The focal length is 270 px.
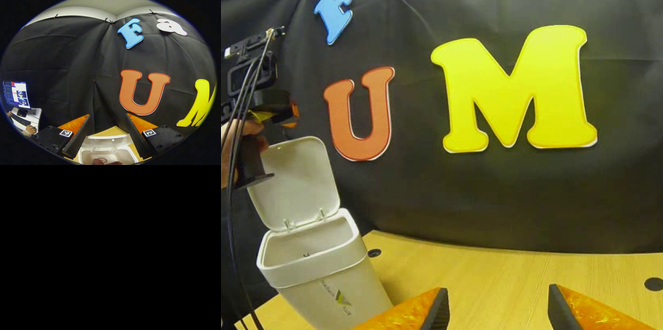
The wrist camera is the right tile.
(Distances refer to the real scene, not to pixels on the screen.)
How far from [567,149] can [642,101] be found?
0.662 feet

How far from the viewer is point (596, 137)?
0.453 m

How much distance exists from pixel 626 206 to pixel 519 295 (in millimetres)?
346

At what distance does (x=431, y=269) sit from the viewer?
0.673 meters

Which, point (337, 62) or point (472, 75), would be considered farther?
point (337, 62)

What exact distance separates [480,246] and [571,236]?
0.279 meters

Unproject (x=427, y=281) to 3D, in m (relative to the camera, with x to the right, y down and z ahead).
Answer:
(-0.050, 0.345, 0.621)

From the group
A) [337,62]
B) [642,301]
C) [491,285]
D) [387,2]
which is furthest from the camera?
[337,62]

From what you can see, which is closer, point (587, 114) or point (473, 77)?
point (587, 114)

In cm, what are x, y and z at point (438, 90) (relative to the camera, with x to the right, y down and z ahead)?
(-1.4, -20.7, 61.3)

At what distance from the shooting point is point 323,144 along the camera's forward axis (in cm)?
51.5

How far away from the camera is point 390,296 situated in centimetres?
57.8

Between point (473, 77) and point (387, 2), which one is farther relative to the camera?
point (387, 2)

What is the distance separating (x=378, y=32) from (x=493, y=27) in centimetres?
37.0

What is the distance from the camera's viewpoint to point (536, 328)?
39.1 cm

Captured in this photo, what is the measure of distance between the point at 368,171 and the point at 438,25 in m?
0.529

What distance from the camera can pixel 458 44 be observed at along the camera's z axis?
55.8 centimetres

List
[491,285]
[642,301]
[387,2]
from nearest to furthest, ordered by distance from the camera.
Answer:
[642,301] < [491,285] < [387,2]

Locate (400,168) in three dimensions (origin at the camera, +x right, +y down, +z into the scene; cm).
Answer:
(-11.9, 1.1, 73.4)

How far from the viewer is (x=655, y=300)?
1.115 ft

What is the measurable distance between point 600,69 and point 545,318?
598 mm

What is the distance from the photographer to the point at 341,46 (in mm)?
763

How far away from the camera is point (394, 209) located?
0.805 m
